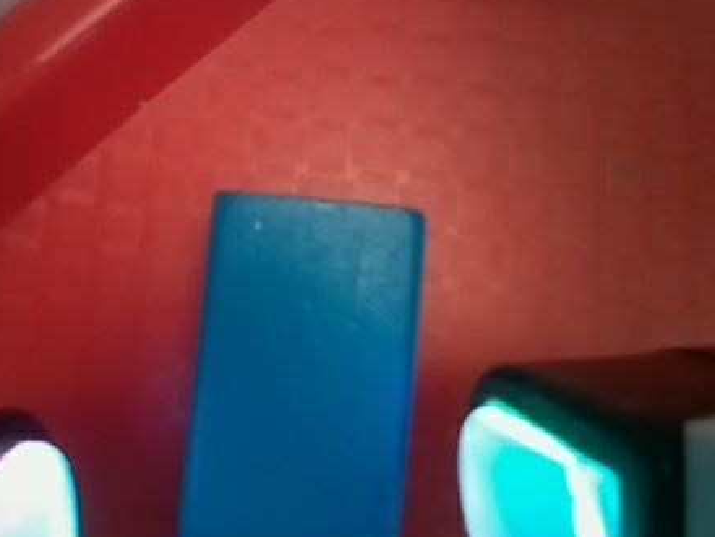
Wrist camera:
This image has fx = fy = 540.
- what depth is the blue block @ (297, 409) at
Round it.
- 7 centimeters
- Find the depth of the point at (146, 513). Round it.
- 8 centimeters
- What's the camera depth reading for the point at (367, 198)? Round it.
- 9 centimeters
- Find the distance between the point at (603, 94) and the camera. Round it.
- 10 centimeters
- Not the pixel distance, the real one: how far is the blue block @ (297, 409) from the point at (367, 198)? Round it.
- 4 centimeters
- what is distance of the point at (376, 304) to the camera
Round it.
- 7 centimeters
